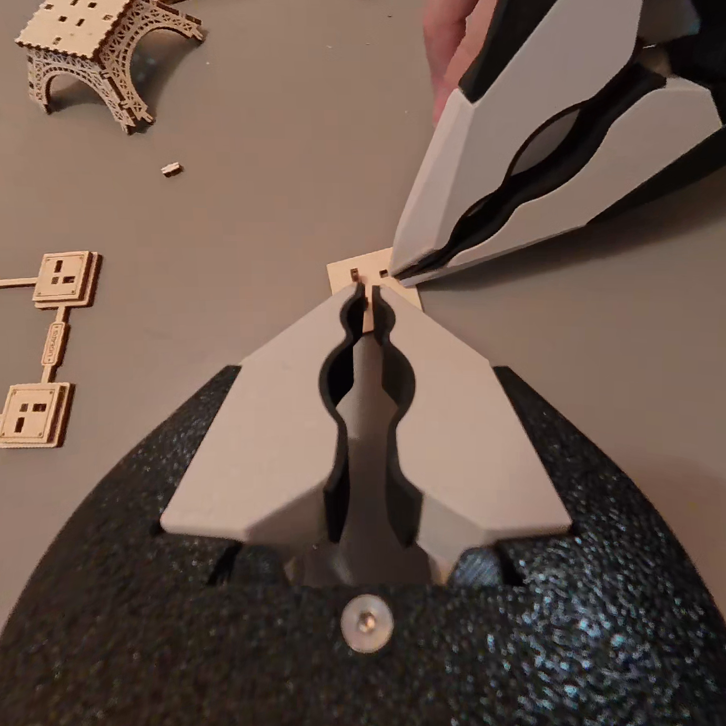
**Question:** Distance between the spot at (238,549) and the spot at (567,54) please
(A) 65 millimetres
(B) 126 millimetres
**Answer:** B

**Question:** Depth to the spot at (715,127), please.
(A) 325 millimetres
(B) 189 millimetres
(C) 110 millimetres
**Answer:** C

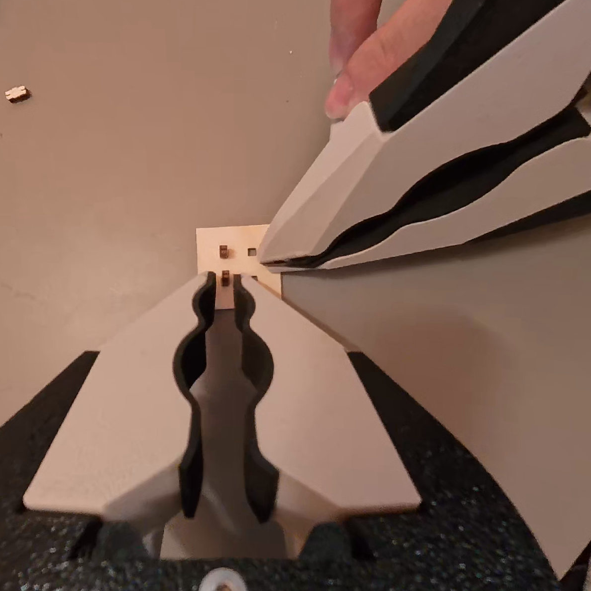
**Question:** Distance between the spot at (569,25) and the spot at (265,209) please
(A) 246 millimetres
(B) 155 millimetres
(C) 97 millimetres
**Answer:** C

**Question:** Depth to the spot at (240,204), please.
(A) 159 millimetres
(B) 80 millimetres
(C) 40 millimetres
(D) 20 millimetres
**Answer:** A

